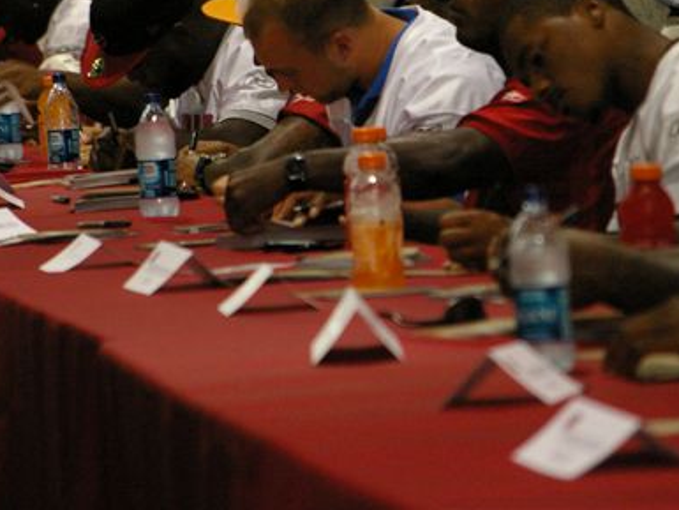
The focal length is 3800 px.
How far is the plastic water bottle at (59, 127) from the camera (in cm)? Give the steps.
Edges: (57, 72), (61, 169)
Real span ≈ 23.1 cm
Span in pixels = sqrt((61 - 57)^2 + (169 - 72)^2) = 97 px
Distance from the camera = focal length * real span / span in pixels = 3800 * 23.1 / 97 = 904.9 cm
